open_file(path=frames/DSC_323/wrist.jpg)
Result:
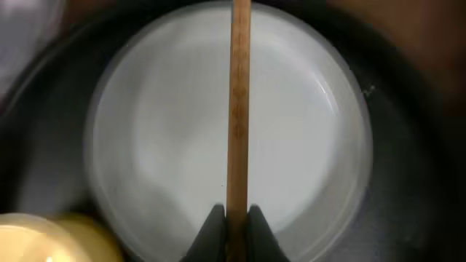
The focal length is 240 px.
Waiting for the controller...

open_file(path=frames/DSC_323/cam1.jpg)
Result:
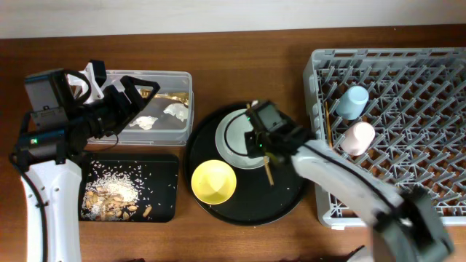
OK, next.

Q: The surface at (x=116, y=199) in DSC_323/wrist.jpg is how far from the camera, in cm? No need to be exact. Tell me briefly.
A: Its depth is about 17 cm.
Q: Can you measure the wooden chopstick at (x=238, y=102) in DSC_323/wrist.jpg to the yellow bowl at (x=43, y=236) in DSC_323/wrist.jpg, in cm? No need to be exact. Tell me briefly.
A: 14 cm
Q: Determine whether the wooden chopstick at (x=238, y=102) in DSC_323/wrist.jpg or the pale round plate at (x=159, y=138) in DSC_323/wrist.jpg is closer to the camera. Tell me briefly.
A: The wooden chopstick is in front.
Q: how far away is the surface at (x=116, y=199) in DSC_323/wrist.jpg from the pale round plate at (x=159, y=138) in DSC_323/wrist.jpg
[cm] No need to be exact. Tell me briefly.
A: approx 5 cm
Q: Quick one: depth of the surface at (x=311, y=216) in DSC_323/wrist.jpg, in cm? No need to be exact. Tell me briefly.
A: The surface at (x=311, y=216) in DSC_323/wrist.jpg sits about 16 cm away.
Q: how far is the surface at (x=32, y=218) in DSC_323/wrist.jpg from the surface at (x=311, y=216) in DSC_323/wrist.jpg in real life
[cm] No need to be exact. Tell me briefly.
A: That's roughly 18 cm.
